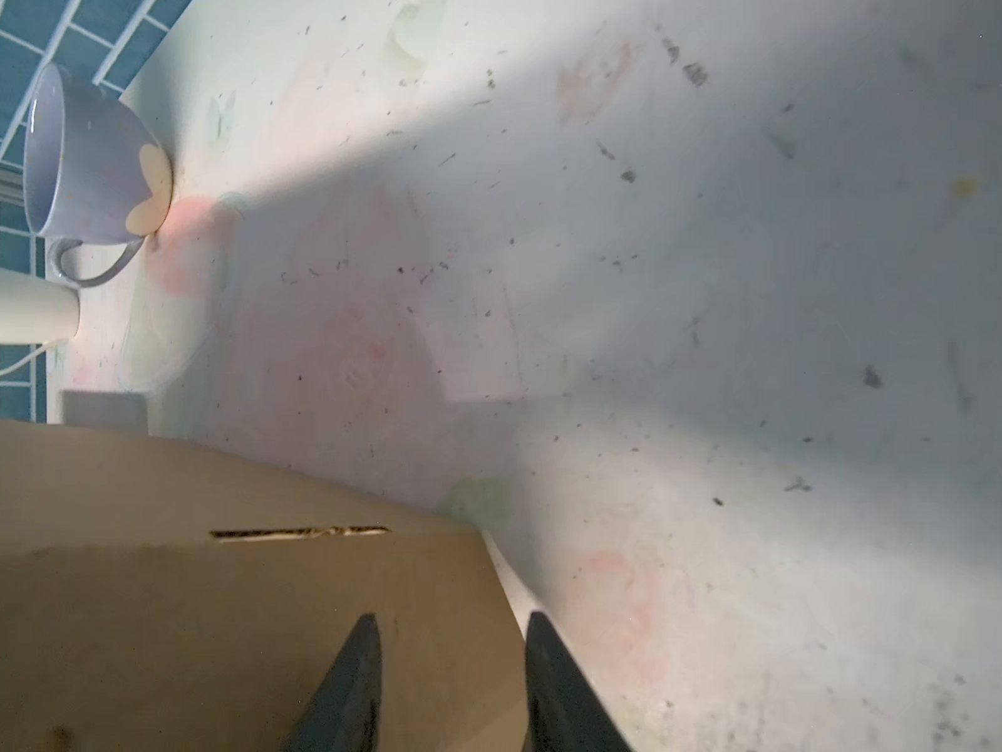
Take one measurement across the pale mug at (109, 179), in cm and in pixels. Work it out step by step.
Real span ≈ 12.6 cm
Edges: (24, 170), (171, 187)
Apparent span = sqrt((171 - 24)^2 + (187 - 170)^2) = 148 px
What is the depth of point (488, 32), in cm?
18.4
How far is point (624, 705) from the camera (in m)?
0.149
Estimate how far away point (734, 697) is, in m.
0.130
